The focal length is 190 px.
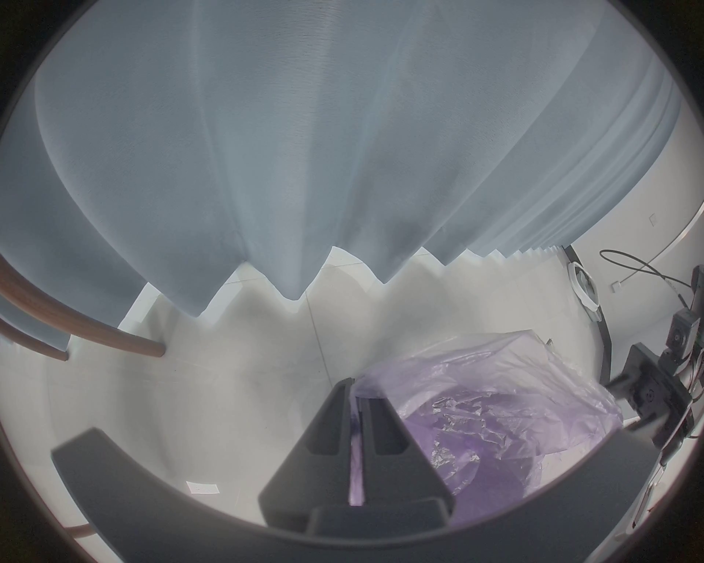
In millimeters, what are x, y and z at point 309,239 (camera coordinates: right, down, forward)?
(-50, -49, 214)

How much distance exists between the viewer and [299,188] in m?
0.139

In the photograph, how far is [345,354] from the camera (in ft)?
1.176

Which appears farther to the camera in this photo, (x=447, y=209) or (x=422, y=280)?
(x=422, y=280)

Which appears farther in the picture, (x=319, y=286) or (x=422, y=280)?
(x=422, y=280)

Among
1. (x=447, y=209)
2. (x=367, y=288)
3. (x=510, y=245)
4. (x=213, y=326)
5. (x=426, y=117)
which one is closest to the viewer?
(x=426, y=117)

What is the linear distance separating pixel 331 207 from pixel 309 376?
10.98 inches

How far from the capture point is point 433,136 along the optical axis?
0.516ft

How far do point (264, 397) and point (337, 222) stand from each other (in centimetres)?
31.1

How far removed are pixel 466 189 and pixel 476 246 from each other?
1.421 ft

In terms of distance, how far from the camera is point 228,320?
312 millimetres

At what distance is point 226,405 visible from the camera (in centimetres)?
24.4

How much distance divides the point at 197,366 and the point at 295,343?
7.28 inches

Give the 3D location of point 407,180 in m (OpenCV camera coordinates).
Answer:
(0.065, -0.121, 0.207)

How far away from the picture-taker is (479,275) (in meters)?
0.572

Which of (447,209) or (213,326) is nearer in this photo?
(447,209)

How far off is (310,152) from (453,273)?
555 millimetres

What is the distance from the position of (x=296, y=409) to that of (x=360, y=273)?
311mm

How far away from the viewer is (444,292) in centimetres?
50.5

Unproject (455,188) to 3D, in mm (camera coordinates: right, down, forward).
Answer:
(115, -105, 184)

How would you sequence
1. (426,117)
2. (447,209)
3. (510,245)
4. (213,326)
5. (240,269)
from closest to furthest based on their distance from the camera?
(426,117) → (447,209) → (213,326) → (240,269) → (510,245)

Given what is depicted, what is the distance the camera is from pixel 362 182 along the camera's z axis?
0.762ft

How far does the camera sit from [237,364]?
282 millimetres
